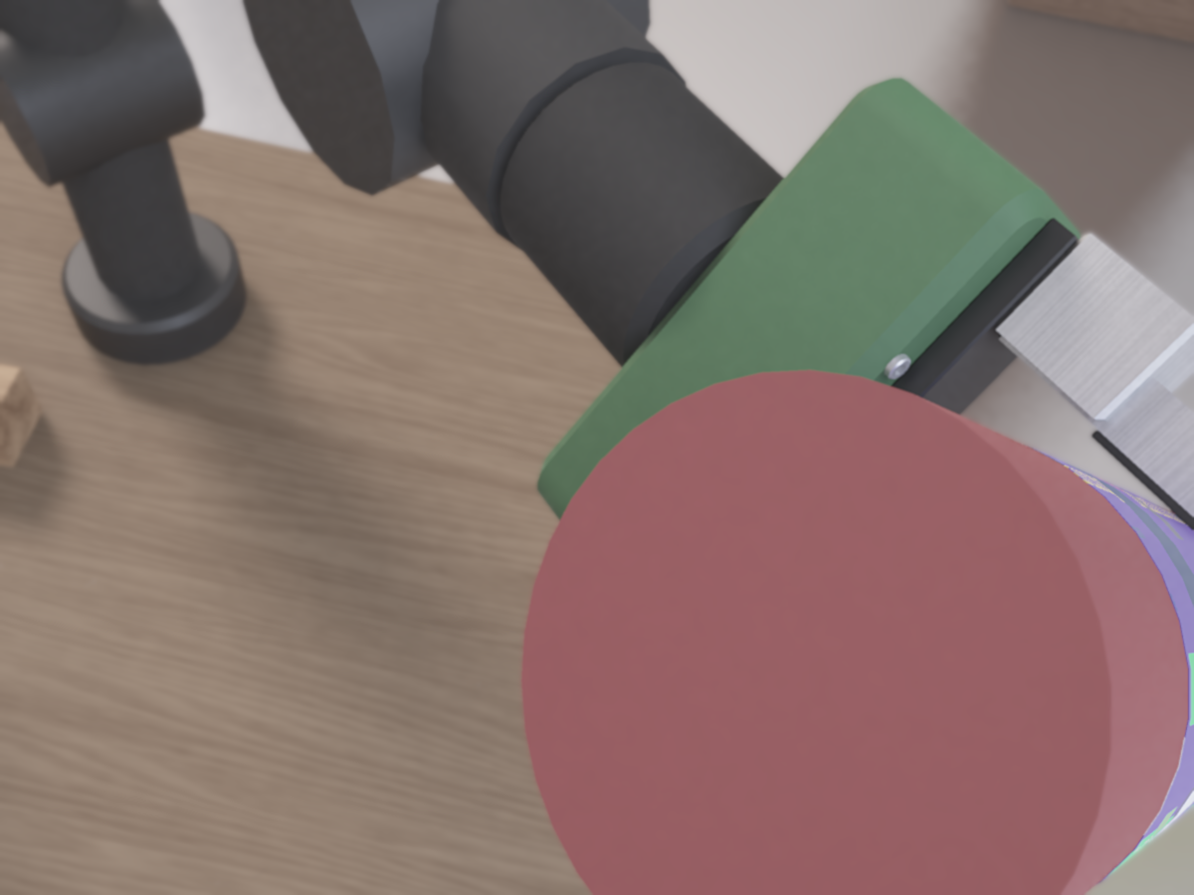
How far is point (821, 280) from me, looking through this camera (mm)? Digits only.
218
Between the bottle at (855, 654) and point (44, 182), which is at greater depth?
point (44, 182)
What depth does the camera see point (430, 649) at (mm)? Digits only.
589
